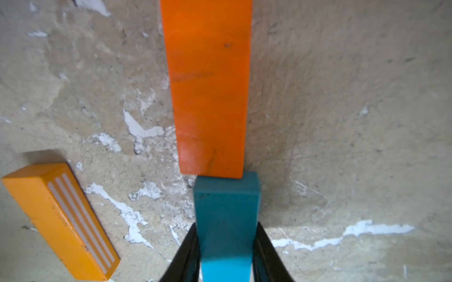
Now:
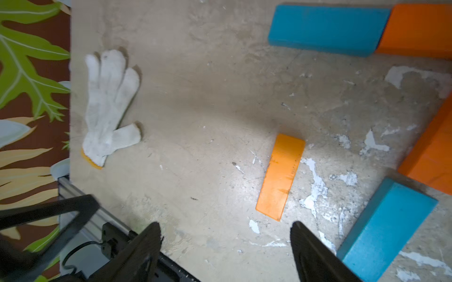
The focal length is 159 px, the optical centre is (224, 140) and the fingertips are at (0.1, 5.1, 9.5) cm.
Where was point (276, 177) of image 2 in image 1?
[58, 236]
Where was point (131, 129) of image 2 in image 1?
out of view
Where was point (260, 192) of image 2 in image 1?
[61, 259]
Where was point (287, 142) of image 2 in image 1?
[21, 188]
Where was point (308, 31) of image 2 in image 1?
out of view
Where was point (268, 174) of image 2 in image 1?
[47, 236]
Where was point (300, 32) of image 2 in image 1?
out of view
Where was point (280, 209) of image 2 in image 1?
[96, 268]
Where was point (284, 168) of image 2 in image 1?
[53, 222]
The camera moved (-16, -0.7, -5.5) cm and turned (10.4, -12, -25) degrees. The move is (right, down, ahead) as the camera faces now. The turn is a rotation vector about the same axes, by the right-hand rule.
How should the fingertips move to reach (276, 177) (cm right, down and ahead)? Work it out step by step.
Match in image 1: (58, 236)
Lens distortion: small
Without the rotation = (58, 236) rotated by (-10.4, 12, 25) degrees = (80, 188)
Parallax in x = 80 - 276 = -196 px
Pixels from centre = 80 - 224 = -144 px
Depth = (focal length · move right - pixels from centre · move ahead) / parallax = (159 · (-16) - (-144) · (-5.5)) / (-196) = (-2544 - 792) / (-196) = -3336 / (-196) = 17.0 cm
Right of the camera ≈ 5.5 cm
Down from the camera ≈ 3.8 cm
From the fingertips = (right, down, depth) - fingertips = (5.5, 3.8, 17.0) - (0.1, 5.1, 9.5) = (5.4, -1.3, 7.5) cm
Would closing now pinch that exact spot? no
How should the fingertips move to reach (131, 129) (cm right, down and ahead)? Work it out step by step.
Match in image 1: out of view, so can't triangulate
Depth ≈ 26.6 cm
Right of the camera = (x - centre x) · depth / focal length = (131 - 224) · 26.6 / 159 = -15.6 cm
Down from the camera = (y - centre y) · depth / focal length = (129 - 140) · 26.6 / 159 = -1.8 cm
From the fingertips = (right, down, depth) - fingertips = (-15.6, -1.8, 26.6) - (0.1, 5.1, 9.5) = (-15.7, -6.9, 17.1) cm
Would closing now pinch that exact spot? no
